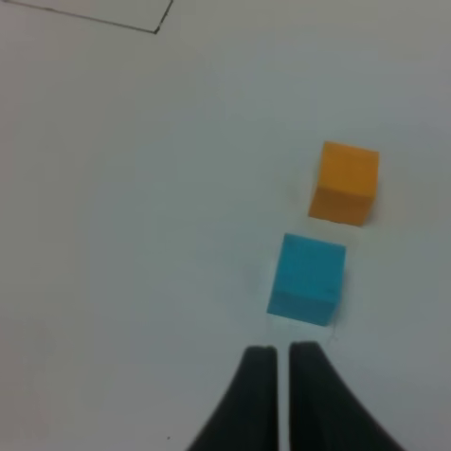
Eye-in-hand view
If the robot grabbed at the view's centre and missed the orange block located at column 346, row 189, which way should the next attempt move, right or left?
right
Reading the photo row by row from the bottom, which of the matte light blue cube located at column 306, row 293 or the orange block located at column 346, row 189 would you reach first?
the matte light blue cube
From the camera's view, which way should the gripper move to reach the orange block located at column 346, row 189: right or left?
right
